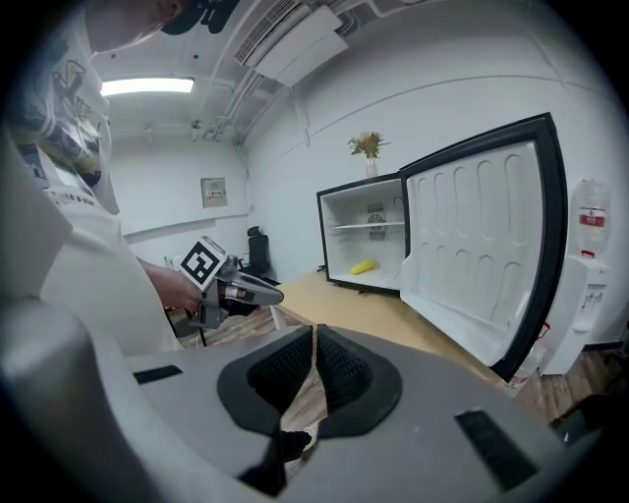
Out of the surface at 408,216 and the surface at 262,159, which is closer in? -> the surface at 408,216
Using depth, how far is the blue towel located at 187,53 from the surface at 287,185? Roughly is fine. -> not in the image
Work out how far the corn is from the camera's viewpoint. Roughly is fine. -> 0.7 meters
